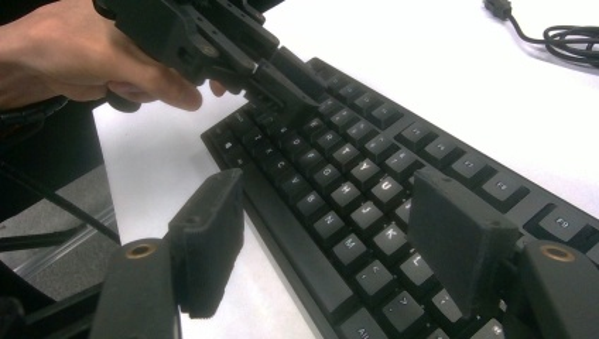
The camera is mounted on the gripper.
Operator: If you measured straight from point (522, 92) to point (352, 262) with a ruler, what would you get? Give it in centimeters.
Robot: Somewhere around 17.5 centimeters.
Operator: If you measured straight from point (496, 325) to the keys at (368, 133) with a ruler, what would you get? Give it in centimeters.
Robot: Somewhere around 12.8 centimeters.
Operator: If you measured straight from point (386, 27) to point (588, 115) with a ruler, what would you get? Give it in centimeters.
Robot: Somewhere around 19.1 centimeters.
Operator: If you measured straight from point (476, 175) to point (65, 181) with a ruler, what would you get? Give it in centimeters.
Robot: Somewhere around 148.8 centimeters.
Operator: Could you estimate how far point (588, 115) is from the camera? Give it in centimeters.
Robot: 18.9 centimeters from the camera.
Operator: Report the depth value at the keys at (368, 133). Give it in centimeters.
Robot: Close to 20.2 centimeters.
